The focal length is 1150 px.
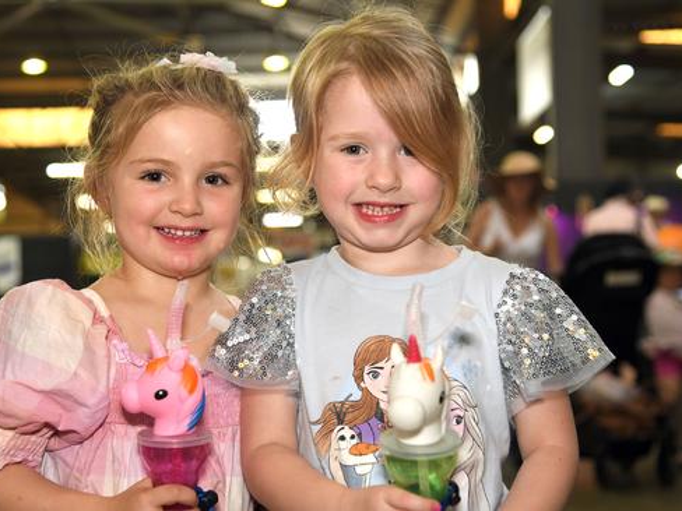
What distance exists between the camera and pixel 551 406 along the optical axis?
155 cm

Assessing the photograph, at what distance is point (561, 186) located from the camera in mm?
9040

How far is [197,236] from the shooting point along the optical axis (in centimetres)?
175

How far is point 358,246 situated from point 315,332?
0.14 m

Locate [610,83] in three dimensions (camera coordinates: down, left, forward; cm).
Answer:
(-176, -275, 1170)

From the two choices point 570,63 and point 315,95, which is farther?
point 570,63

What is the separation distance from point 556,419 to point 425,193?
354 millimetres

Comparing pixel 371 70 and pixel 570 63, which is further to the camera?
pixel 570 63

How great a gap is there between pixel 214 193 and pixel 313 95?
0.25 meters

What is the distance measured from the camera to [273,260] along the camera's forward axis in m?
1.91

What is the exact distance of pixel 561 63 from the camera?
31.9 feet

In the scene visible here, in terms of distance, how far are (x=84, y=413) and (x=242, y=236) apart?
1.49ft

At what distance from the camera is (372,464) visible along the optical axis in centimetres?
152

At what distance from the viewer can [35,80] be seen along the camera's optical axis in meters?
16.9

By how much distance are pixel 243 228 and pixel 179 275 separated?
177mm

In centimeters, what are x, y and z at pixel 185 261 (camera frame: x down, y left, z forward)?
(1, 24, 174)

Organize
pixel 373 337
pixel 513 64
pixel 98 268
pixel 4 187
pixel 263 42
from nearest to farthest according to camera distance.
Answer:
pixel 373 337, pixel 98 268, pixel 513 64, pixel 263 42, pixel 4 187

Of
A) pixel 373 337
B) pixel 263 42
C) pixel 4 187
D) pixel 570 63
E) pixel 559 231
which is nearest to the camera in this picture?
pixel 373 337

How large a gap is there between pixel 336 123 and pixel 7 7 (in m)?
13.7

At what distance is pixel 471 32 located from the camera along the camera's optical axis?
1345cm

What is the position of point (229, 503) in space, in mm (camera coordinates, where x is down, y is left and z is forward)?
(365, 164, 1686)

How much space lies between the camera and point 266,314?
1587 mm
